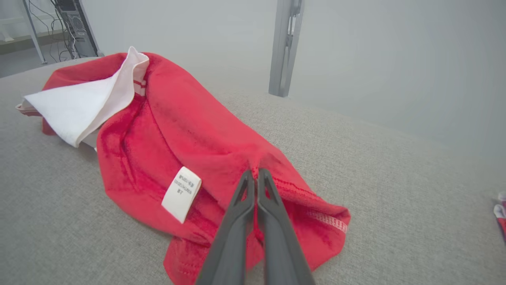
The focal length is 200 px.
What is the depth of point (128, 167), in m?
0.169
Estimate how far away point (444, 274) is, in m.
0.139
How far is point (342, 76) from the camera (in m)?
0.548
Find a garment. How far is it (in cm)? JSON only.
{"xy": [174, 130], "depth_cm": 17.0}
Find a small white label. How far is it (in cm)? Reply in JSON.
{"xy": [185, 185], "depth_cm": 13.0}
